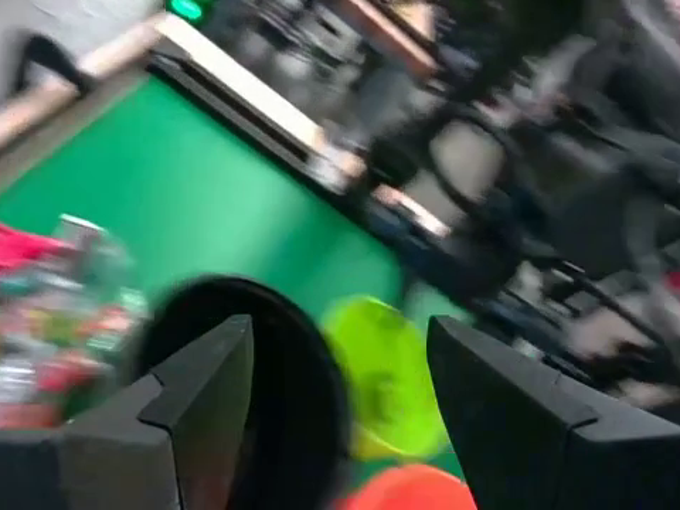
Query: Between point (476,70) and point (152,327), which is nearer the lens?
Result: point (152,327)
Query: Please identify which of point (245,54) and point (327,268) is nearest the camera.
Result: point (327,268)
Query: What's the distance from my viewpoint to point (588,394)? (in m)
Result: approximately 0.070 m
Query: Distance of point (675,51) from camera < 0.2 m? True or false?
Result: false
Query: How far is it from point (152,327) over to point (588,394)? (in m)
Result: approximately 0.267 m
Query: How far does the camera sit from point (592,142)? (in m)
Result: approximately 0.299 m
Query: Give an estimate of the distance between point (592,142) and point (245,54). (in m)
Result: approximately 2.354 m
